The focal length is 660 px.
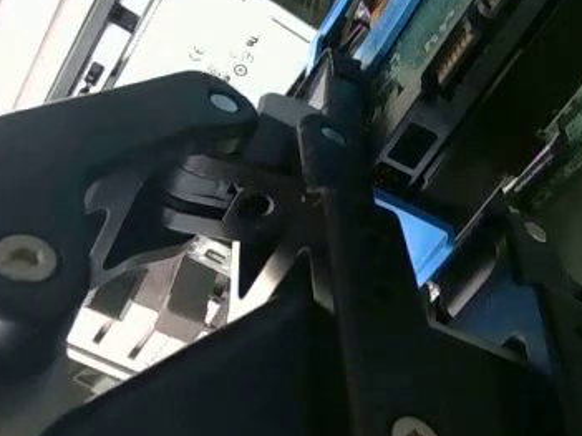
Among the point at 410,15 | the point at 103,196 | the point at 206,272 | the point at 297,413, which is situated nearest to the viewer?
the point at 297,413

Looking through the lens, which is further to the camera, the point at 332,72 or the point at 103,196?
the point at 332,72

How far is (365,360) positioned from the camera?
0.072 meters

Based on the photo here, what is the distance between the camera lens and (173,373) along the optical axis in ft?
0.231

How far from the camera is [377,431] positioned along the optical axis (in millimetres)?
66

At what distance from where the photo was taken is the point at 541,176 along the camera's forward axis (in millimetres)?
511

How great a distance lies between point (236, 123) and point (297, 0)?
0.243 m

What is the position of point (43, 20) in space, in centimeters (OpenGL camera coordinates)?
(-18.6, 14.9, -50.4)

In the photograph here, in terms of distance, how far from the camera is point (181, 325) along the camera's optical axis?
0.473m

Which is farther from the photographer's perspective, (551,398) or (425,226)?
(425,226)

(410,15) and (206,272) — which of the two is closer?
(410,15)

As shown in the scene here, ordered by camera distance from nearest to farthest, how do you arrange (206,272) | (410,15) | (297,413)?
(297,413), (410,15), (206,272)

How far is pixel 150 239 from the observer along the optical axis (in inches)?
4.14

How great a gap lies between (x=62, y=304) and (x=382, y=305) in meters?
0.036

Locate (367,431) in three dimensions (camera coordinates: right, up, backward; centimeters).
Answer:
(0.7, -2.1, -6.5)

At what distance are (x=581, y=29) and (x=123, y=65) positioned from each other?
275mm

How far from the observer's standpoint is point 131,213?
0.103 m

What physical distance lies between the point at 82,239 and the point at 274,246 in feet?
0.127

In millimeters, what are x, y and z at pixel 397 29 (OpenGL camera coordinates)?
(23, 41, -139)

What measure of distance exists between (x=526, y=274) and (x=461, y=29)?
4.3cm

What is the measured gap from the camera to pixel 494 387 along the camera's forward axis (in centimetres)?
8.3

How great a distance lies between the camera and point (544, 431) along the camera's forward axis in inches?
3.11
